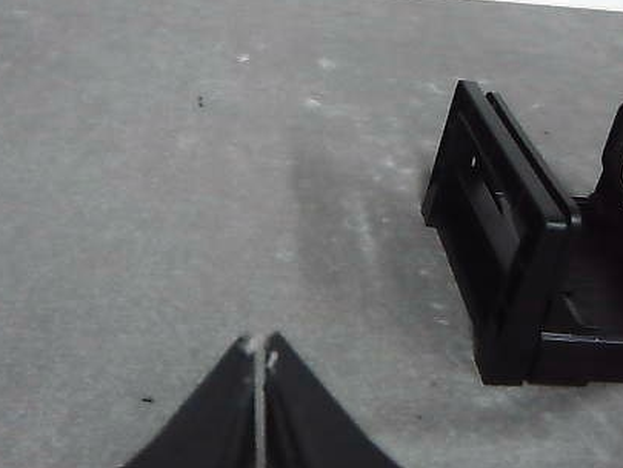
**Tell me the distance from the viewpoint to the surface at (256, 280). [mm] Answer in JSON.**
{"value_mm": 319}

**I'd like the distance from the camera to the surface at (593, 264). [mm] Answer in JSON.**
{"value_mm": 357}

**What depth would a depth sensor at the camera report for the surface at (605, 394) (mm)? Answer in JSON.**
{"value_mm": 294}

